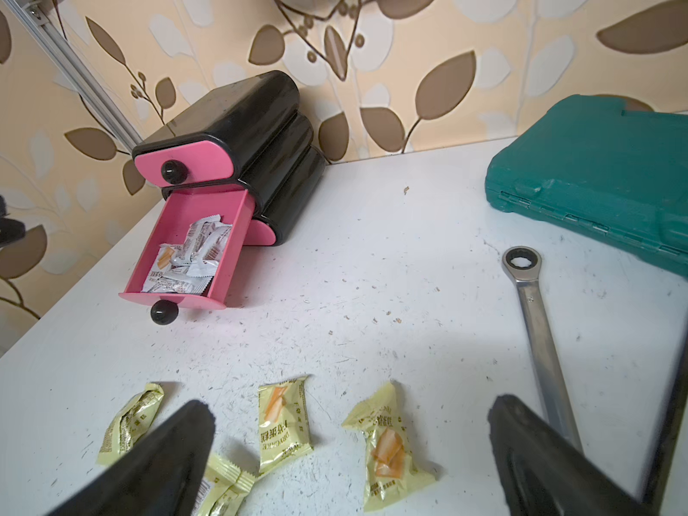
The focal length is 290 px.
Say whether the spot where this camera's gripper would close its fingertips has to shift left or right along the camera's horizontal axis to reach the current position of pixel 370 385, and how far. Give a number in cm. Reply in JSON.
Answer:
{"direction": "right", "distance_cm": 2.6}

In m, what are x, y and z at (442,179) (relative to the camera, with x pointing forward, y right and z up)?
(0.455, 0.156, 0.115)

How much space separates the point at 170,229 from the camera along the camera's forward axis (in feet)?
1.497

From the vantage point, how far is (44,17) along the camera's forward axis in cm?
58.1

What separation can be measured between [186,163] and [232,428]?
318 mm

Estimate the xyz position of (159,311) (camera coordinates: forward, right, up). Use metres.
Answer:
(0.375, -0.238, -0.064)

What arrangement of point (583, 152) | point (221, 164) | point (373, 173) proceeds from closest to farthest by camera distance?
point (583, 152), point (221, 164), point (373, 173)

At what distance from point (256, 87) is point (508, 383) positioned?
18.36 inches

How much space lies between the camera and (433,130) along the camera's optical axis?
49.3 centimetres

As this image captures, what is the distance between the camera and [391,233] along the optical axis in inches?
16.15

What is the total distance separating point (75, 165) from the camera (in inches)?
26.48

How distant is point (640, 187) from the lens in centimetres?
26.1

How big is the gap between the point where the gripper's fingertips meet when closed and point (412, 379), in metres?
0.197

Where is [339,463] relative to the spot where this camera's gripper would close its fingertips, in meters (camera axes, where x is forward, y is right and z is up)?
(0.152, -0.005, -0.114)

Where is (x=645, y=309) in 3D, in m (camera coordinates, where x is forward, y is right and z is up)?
(0.246, 0.257, -0.041)

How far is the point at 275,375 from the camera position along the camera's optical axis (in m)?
0.323

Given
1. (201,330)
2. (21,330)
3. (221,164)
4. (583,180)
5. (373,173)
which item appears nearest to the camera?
(583,180)

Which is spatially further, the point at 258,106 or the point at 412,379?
the point at 258,106

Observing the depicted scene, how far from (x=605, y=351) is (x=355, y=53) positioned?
0.467 metres

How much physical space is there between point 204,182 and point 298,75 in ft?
0.788

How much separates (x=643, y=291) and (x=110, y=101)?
987mm

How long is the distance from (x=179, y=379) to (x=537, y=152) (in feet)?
1.651

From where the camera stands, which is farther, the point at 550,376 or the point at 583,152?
the point at 583,152

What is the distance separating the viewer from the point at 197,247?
1.359 ft

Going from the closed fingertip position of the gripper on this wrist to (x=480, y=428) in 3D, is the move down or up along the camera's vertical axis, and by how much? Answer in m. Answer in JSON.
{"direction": "down", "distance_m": 0.078}

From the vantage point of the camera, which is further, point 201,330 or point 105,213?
point 105,213

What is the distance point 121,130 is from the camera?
72.1cm
